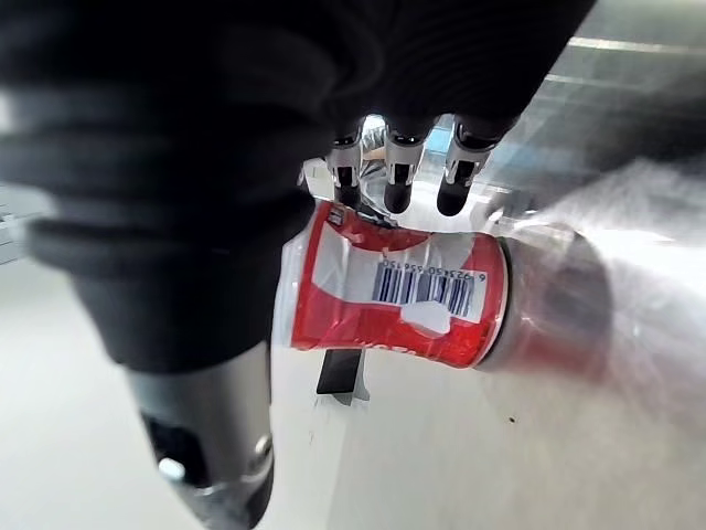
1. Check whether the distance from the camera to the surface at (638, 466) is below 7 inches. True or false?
true
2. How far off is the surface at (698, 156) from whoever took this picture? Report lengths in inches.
Its depth is about 3.5 inches.
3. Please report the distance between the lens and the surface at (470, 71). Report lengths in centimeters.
Around 7.5 centimeters.
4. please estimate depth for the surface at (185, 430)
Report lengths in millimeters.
Looks like 66 millimeters.
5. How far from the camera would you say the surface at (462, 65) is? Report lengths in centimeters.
About 7.3 centimeters from the camera.
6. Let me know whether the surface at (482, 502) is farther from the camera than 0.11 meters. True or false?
true
